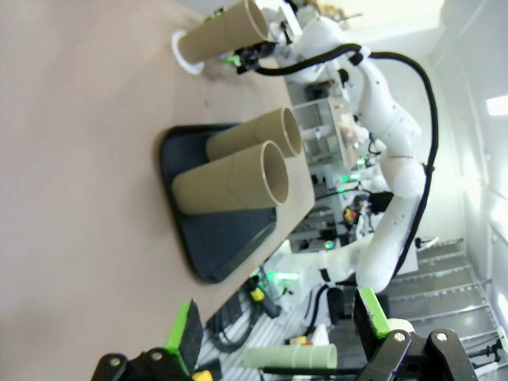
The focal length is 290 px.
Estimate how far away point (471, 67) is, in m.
2.960
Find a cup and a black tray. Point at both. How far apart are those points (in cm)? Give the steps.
Cup: pixel (275, 126), depth ≈ 44.1 cm
Black tray: pixel (219, 240), depth ≈ 50.6 cm
Difference in the image plane ≈ 21.0 cm
Depth difference = 50.6 - 44.1 = 6.5 cm
Total distance = √(difference in the image plane² + depth difference²) = √(21.0² + 6.5²) = 22.0 cm
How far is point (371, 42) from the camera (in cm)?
337.1
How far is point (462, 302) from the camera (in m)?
3.431
